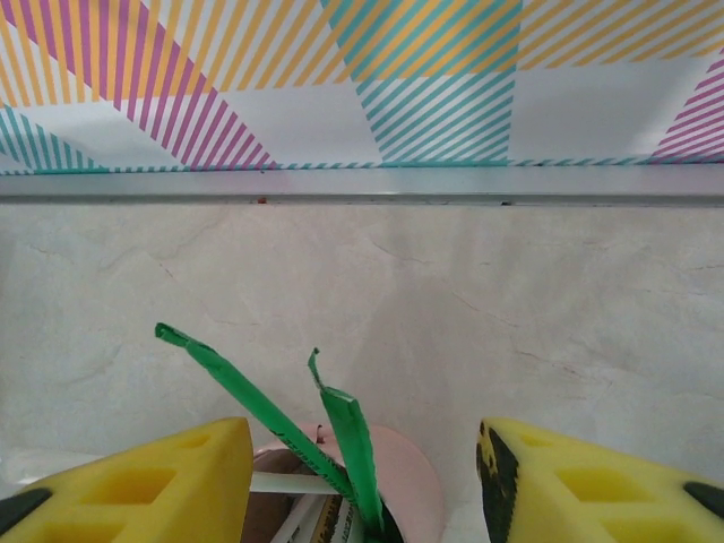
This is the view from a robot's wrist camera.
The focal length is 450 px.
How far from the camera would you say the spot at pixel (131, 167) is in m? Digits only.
0.395
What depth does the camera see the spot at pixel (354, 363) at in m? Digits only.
0.289
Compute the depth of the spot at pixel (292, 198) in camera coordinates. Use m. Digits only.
0.343
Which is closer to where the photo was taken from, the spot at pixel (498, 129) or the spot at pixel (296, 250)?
spot at pixel (498, 129)
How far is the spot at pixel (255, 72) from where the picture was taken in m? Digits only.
0.252
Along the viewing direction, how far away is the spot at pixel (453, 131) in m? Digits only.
0.283
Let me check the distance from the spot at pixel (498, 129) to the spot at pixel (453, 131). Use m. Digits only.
0.028
